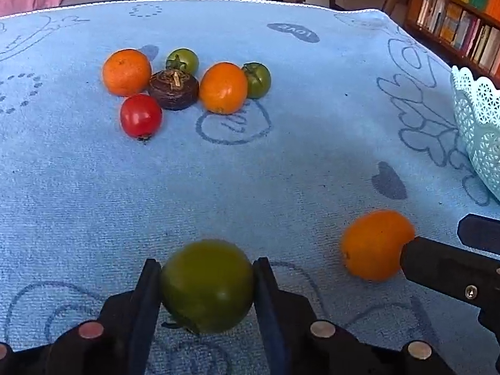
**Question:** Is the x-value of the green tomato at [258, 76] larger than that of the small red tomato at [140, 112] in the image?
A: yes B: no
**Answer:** A: yes

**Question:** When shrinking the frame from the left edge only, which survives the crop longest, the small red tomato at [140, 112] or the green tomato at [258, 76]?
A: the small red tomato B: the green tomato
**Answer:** B: the green tomato

